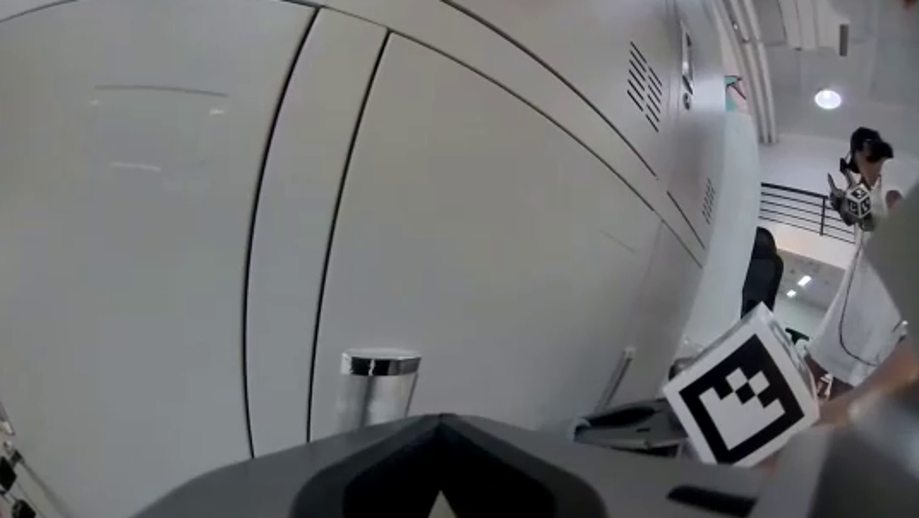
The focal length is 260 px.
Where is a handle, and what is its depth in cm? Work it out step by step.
Pixel: (378, 378)
Opposite edges: (338, 391), (414, 391)
Size in pixels = 414 - 338 = 76 px
Physical size ~ 4.1 cm
Depth = focal length * physical size / size in pixels = 260 * 4.1 / 76 = 14.0 cm
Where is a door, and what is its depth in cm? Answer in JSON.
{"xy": [470, 249], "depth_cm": 12.9}
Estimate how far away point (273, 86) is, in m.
0.07
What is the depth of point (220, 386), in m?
0.09
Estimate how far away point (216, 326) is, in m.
0.09
